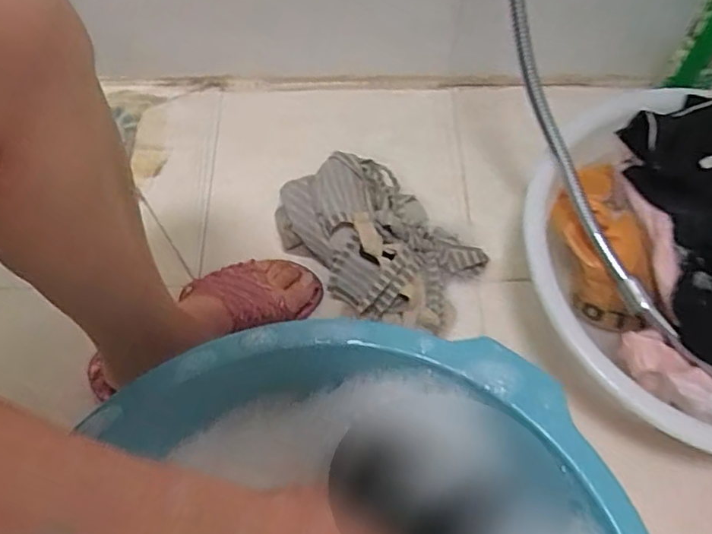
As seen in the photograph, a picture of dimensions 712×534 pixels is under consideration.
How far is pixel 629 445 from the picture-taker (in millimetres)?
558

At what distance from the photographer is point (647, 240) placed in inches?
20.90

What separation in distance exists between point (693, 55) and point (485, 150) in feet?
0.84

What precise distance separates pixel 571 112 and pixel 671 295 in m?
0.35

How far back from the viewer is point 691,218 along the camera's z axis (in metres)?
0.52

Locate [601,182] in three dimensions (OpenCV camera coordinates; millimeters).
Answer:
(239, -82, 558)

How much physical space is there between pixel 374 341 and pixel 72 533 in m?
0.20

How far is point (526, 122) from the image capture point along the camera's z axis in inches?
28.26

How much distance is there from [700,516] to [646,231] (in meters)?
0.26

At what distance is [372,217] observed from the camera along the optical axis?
0.57 m

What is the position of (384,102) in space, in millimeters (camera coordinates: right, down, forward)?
(38, -214, 753)

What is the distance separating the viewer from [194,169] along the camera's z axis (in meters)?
0.70

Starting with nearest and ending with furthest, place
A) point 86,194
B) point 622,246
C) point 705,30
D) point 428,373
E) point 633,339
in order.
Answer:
1. point 86,194
2. point 428,373
3. point 633,339
4. point 622,246
5. point 705,30

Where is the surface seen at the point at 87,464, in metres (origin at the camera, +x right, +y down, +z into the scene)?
(-0.125, 0.092, 0.285)

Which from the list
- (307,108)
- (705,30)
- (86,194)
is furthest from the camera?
(307,108)

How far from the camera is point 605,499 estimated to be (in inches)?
13.96

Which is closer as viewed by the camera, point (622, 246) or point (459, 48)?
point (622, 246)

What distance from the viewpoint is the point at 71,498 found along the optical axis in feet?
0.90

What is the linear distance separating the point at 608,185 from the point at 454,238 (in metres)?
0.17

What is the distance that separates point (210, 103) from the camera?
743mm

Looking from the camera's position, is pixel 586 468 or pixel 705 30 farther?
pixel 705 30

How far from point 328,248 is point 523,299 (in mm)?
215

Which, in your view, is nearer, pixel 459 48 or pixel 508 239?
pixel 508 239
